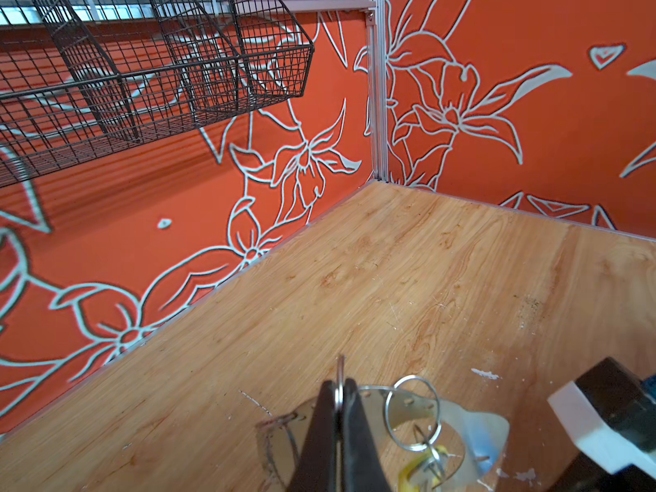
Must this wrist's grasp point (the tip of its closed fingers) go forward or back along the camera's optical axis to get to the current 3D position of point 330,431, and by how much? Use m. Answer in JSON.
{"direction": "back", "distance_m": 0.024}

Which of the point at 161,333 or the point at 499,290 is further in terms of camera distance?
the point at 161,333

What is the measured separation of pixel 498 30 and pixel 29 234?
2.617ft

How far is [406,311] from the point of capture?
1.337 ft

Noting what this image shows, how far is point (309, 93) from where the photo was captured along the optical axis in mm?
577

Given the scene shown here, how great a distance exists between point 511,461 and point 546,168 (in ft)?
1.775

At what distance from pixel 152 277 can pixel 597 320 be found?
644mm

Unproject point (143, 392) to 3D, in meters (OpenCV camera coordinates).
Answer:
(-0.240, 0.178, 0.375)

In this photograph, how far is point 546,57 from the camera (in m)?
0.478

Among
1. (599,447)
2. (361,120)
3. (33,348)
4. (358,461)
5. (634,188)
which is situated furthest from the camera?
(361,120)

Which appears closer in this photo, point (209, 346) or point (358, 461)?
point (358, 461)

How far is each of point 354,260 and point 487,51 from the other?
0.477 metres

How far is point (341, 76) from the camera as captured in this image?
628 mm

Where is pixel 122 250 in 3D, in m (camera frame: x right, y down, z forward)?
(-0.301, 0.006, 0.417)

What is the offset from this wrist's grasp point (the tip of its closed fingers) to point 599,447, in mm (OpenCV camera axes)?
(141, 52, 48)

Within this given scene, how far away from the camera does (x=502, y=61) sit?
52.3cm

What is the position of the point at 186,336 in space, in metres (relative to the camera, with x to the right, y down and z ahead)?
(-0.216, 0.129, 0.437)

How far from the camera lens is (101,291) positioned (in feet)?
1.352

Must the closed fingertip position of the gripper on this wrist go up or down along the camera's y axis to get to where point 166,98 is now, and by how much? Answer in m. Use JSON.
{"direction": "up", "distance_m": 0.242}

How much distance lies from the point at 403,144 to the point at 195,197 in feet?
1.813

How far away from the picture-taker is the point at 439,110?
2.125 ft

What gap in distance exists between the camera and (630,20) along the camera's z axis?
0.395 meters

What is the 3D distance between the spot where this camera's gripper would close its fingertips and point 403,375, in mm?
274

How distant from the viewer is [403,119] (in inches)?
28.42

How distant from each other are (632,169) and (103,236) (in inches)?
34.52

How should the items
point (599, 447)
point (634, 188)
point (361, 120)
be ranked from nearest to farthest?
point (599, 447), point (634, 188), point (361, 120)

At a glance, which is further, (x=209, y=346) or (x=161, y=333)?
(x=161, y=333)
